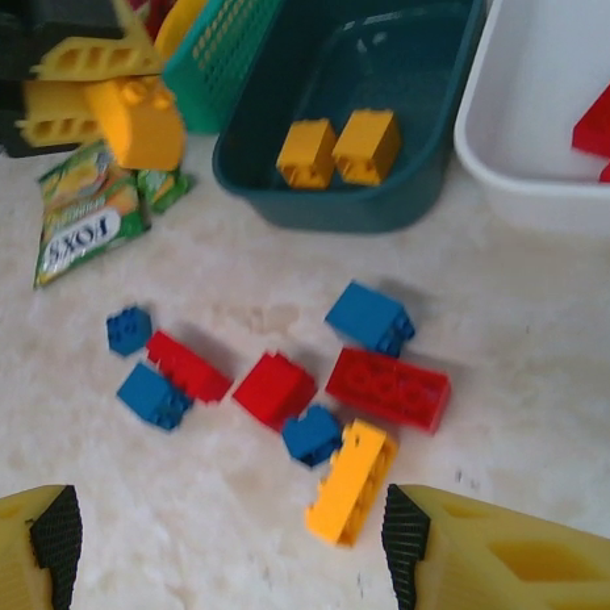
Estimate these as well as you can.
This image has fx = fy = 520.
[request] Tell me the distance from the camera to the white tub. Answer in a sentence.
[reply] The z-distance from the camera to the white tub is 35.3 centimetres.
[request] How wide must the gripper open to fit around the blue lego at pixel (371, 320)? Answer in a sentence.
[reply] To fit around the blue lego at pixel (371, 320), the fingers should spread 3.2 centimetres.
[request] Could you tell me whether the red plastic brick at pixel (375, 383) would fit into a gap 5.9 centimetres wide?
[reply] yes
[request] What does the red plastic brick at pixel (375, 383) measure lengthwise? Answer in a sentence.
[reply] The overall length of the red plastic brick at pixel (375, 383) works out to 6.6 centimetres.
